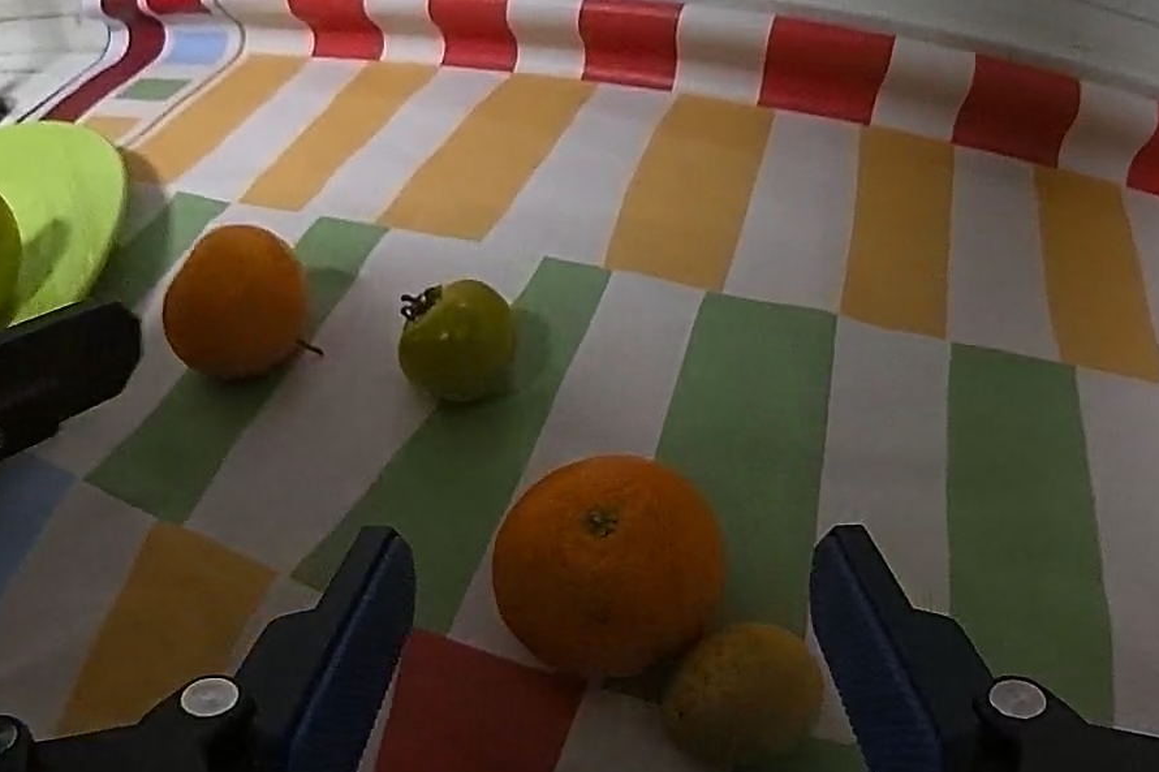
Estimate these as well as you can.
shallower of the small yellow fruit located at (741, 694) and the lime-green plate located at (68, 197): small yellow fruit
the green tomato-like fruit located at (455, 343) real width (mm): 28
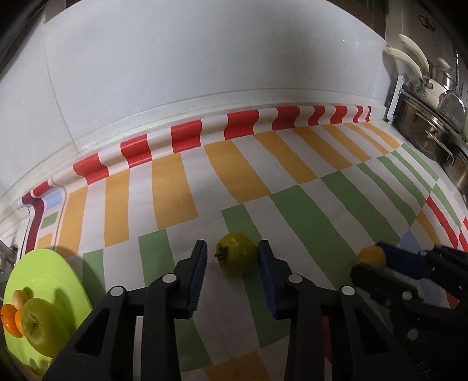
the yellow-green fruit located at (237, 256) real width (mm): 30
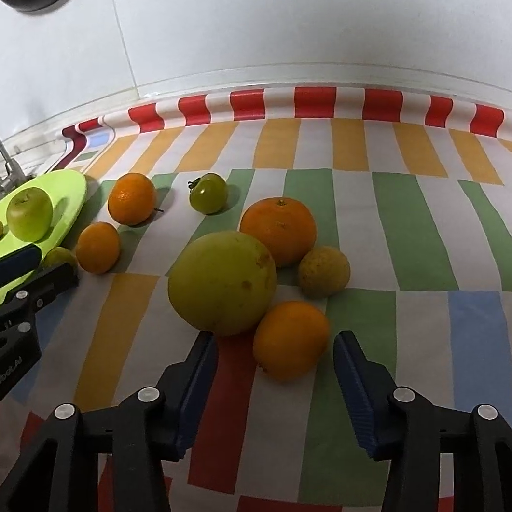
the small orange located at (292, 340) real width (mm): 29
